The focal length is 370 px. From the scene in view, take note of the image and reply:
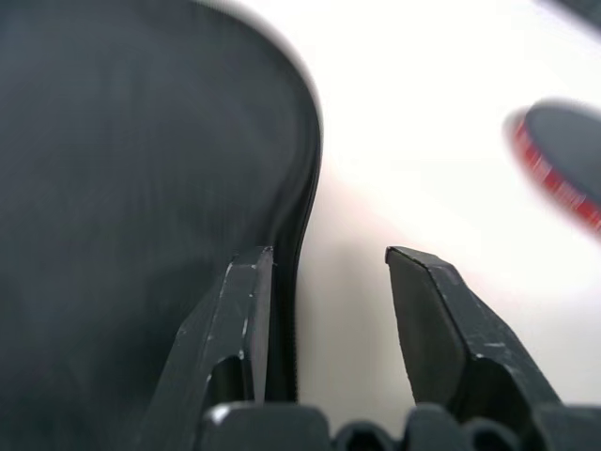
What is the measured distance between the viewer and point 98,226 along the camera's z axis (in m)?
0.106

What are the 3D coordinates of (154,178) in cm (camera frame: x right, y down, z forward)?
(-4.7, -1.6, 11.9)

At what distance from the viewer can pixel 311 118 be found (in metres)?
0.151

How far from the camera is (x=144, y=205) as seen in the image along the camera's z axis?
4.44 inches

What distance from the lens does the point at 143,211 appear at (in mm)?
111

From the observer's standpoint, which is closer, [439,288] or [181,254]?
[439,288]

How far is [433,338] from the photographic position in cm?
6.8

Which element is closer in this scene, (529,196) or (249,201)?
(249,201)

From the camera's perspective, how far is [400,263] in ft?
0.295

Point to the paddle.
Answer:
(563, 156)

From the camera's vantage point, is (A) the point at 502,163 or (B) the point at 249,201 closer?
(B) the point at 249,201

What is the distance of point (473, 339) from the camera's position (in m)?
0.060

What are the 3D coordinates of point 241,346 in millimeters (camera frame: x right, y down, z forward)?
(-9, 19, 58)

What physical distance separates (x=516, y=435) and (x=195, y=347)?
4.9 cm

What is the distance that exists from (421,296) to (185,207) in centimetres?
7.4

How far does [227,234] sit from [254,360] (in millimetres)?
52

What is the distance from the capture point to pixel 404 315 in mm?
85

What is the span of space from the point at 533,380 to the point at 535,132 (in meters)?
0.190
